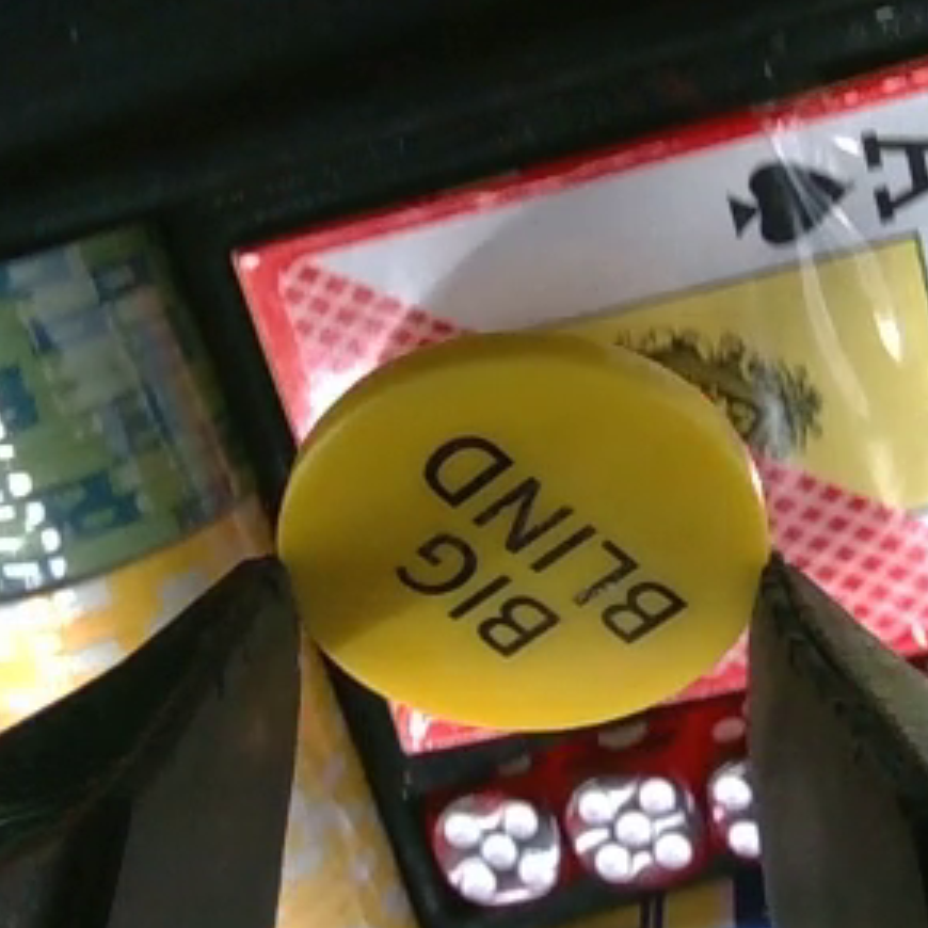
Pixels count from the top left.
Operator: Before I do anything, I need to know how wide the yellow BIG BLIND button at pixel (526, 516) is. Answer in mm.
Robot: 49 mm
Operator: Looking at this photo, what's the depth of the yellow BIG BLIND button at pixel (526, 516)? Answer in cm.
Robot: 14.0 cm
